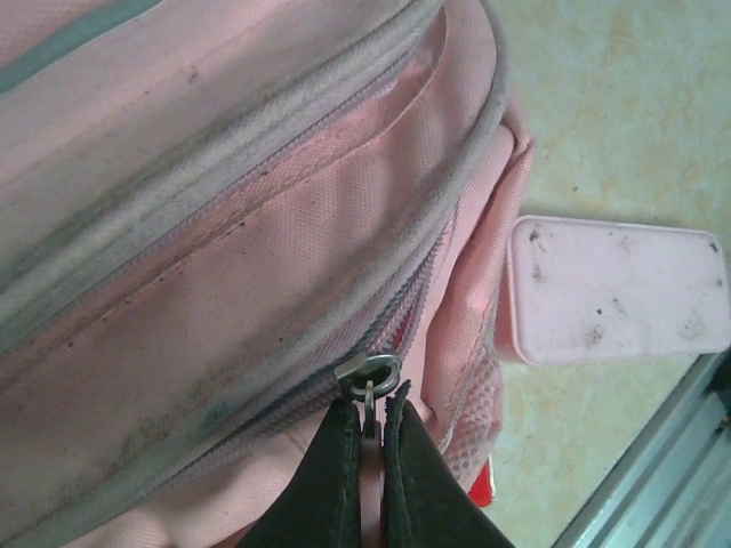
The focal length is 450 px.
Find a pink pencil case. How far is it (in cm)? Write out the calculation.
Position in the image: (595, 290)
Edges: (613, 223), (613, 357)
Size in pixels = 357 − 223 = 134 px
Actual size ≈ 8.4 cm
Distance = focal length × actual size / size in pixels = 450 × 8.4 / 134 = 28.2 cm
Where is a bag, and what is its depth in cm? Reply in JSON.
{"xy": [259, 196], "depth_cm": 20.7}
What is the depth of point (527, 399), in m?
0.275
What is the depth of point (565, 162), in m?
0.311
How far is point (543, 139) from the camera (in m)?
0.303
